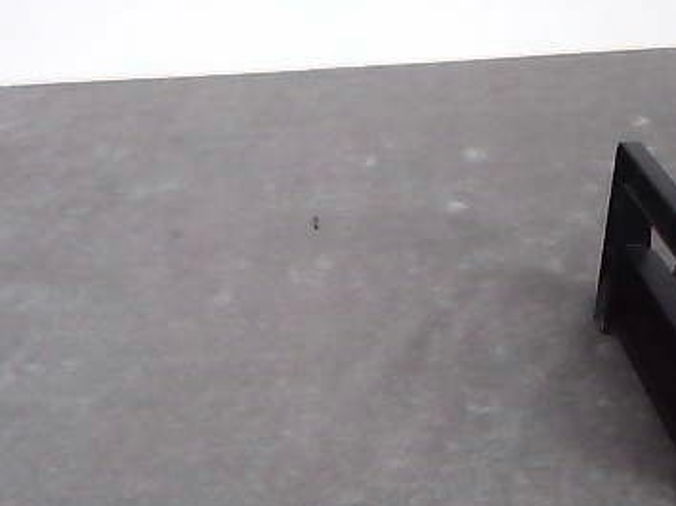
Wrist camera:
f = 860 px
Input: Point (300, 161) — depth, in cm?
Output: 55.4 centimetres.
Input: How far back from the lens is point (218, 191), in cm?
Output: 51.9 centimetres.
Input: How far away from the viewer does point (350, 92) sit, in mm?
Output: 666 millimetres.
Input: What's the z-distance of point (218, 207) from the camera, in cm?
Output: 49.9 centimetres.
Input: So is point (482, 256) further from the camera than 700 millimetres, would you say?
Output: No.
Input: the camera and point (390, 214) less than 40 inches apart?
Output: Yes.
